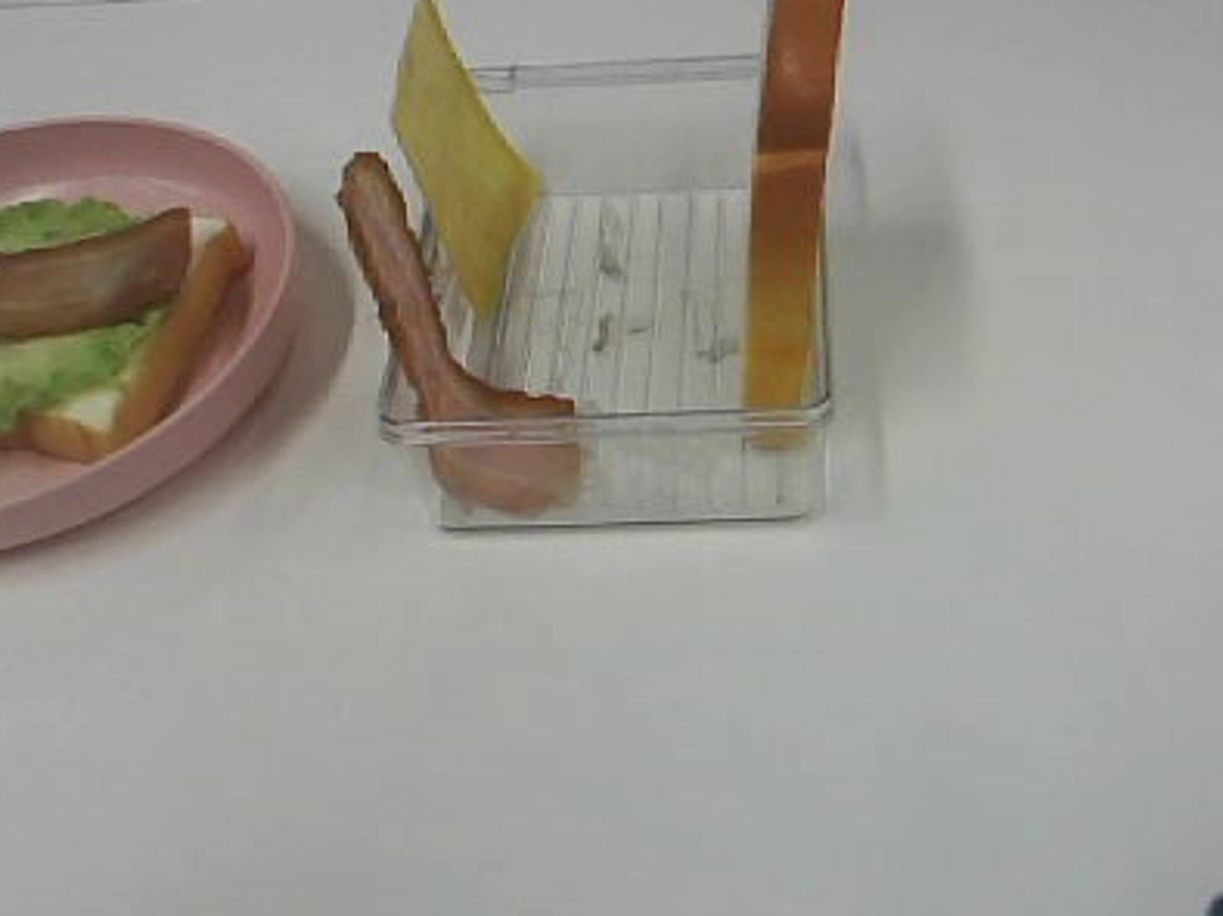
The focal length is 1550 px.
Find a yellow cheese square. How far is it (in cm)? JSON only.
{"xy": [464, 147], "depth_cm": 53.6}
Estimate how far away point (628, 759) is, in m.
0.423
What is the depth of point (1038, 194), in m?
0.572
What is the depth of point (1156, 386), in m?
0.503
